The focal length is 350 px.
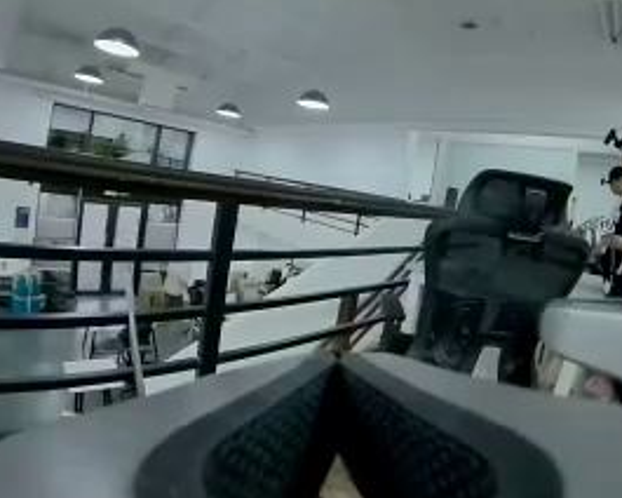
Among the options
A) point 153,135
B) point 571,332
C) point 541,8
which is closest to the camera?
point 571,332

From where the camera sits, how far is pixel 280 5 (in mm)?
3828

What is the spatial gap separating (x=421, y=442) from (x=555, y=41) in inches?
212.24

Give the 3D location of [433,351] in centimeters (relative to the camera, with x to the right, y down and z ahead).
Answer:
(39.2, 34.2, 113.0)

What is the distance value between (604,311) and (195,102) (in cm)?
731.4

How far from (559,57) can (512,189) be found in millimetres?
4600

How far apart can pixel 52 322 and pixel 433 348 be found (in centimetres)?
108.7

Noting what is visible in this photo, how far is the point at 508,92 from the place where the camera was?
418.9 cm

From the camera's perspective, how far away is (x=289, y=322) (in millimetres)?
3364

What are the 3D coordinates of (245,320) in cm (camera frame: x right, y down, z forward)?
(-56.4, 62.7, 308.1)

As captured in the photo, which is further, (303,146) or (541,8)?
(303,146)

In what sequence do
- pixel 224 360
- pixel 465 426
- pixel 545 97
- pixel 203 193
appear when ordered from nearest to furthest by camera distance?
pixel 465 426, pixel 203 193, pixel 224 360, pixel 545 97

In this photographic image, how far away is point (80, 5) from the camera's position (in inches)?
143.99

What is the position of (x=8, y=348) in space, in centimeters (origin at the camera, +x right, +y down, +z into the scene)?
(-455.6, 171.4, 453.6)

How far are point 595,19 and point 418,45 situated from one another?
230.5 cm

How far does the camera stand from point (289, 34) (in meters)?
4.454

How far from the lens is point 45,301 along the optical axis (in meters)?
5.802

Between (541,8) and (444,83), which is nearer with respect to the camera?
(541,8)

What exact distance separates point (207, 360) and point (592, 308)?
3.753 feet

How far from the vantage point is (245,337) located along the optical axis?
9.793 feet

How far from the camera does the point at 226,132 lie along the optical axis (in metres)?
6.733

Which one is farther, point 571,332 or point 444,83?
point 444,83

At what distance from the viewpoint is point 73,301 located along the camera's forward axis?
20.277 ft
